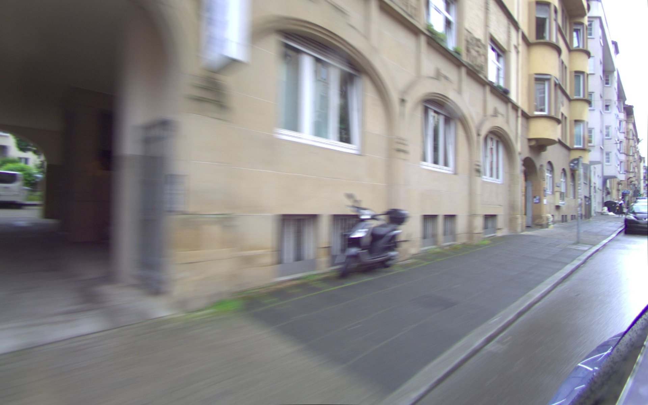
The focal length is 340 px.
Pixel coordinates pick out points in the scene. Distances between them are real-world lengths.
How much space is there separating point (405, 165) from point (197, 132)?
470cm

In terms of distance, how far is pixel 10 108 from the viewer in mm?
9883

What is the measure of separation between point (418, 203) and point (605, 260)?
5.13 m

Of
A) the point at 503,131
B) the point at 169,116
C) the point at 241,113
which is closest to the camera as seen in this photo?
the point at 169,116

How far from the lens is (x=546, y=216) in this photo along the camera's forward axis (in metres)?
16.1

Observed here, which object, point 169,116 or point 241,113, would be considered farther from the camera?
point 241,113

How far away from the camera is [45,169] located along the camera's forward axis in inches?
506

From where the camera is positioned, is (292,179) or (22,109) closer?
(292,179)

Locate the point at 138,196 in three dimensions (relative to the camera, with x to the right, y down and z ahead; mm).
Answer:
(-2552, -22, 4727)

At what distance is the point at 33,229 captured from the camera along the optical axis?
32.7 ft

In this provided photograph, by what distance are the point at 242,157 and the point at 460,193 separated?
23.9 feet

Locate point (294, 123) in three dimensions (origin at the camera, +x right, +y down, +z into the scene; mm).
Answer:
(-442, -1248, 5797)

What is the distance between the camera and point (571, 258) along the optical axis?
27.1ft

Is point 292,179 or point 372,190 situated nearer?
point 292,179

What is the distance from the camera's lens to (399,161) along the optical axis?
7.14 meters

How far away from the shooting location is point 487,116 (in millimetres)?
10897

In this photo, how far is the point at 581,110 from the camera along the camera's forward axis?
2203cm

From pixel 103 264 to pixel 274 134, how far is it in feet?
12.6

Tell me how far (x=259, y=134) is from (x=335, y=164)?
1.64 metres

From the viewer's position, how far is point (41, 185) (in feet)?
41.6

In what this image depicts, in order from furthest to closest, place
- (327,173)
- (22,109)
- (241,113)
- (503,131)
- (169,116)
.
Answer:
(503,131) > (22,109) > (327,173) > (241,113) > (169,116)

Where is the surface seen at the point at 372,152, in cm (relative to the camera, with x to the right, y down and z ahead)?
(107, -89, 676)

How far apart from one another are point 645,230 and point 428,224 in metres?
13.8
